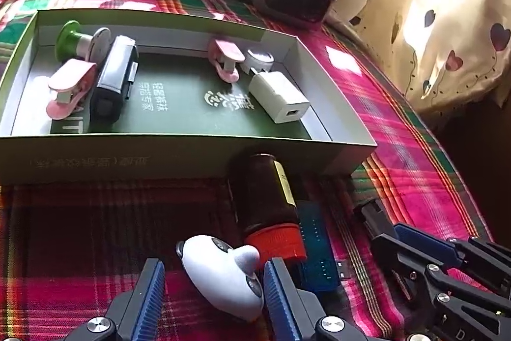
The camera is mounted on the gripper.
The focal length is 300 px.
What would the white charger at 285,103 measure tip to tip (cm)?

4.9 centimeters

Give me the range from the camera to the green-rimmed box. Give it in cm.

19.7 centimeters

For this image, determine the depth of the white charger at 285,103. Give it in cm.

21.3 centimeters

